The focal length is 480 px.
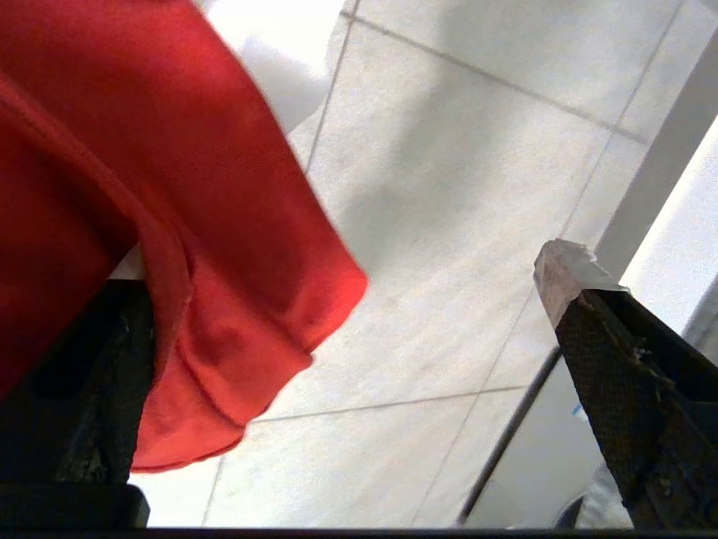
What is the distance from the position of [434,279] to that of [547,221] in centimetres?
25.6

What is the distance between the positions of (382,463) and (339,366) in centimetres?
34.4

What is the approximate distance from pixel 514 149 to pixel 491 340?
40.8 cm

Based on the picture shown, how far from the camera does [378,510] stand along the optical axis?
44.05 inches

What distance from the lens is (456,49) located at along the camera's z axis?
0.602 meters

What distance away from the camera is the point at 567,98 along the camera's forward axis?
29.63 inches

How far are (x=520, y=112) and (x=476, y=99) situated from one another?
92mm

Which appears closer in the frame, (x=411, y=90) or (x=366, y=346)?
(x=411, y=90)

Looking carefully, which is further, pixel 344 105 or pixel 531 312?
pixel 531 312

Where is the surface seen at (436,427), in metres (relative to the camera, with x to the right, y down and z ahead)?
(0.164, 0.339, 1.054)

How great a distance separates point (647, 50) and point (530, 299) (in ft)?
1.515

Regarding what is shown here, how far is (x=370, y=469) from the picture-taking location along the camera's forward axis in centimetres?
100.9

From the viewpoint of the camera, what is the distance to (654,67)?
82.9cm

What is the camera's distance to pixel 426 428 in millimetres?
1036

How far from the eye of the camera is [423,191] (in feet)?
2.269

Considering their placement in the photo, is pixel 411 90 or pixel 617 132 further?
pixel 617 132

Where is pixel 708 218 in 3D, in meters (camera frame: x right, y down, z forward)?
(0.607, -0.088, 0.889)

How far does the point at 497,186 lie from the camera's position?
30.25 inches

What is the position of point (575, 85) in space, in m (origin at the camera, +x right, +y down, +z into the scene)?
(0.320, -0.273, 0.745)

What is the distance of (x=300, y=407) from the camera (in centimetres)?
79.4

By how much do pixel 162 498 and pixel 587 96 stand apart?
2.957ft
